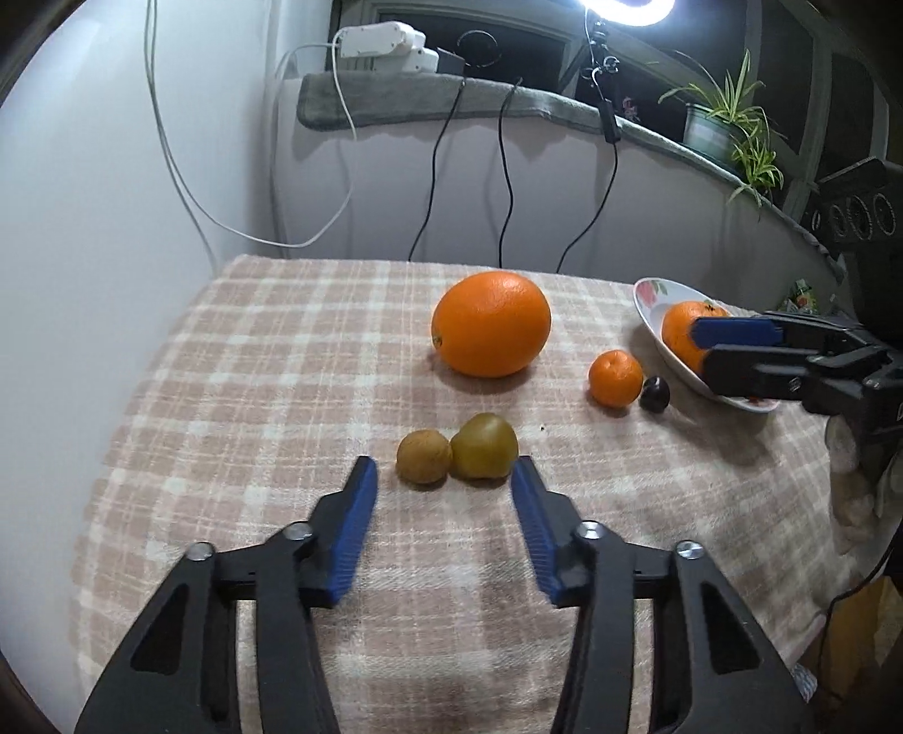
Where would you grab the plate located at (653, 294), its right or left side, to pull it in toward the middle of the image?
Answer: left
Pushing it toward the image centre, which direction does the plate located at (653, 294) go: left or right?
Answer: left
